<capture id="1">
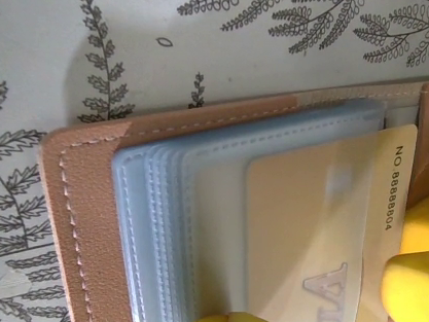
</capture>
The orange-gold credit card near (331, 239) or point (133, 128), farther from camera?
The orange-gold credit card near (331, 239), it's more distant.

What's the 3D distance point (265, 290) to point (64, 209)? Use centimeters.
5.0 centimeters or so.

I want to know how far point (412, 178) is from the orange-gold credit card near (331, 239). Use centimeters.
It comes to 3.7 centimeters.

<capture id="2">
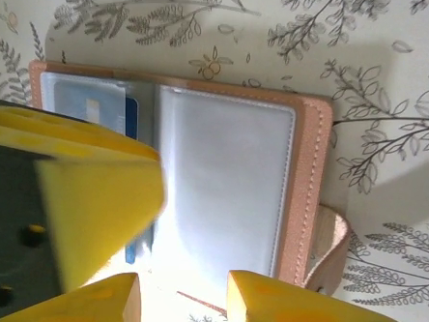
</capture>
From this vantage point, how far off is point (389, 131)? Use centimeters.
Around 13.0 centimeters.

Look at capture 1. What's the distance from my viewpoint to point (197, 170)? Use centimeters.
About 7.7 centimeters.

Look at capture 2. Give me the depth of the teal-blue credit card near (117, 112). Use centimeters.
It's roughly 16.7 centimeters from the lens.

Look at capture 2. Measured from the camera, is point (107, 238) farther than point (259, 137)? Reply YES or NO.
NO

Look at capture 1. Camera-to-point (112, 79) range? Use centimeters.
Approximately 7.8 centimeters.

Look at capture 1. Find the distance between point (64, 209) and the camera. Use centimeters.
7.5 centimeters from the camera.

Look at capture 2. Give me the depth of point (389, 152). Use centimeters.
Looks like 13.2 centimeters.

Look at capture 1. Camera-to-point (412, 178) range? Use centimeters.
Roughly 11.9 centimeters.

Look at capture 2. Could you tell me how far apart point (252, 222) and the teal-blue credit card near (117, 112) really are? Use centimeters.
About 7.6 centimeters.

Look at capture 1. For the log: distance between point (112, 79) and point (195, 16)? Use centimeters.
Best guess: 2.1 centimeters.

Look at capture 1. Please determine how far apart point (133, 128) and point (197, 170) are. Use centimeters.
Estimated: 1.5 centimeters.

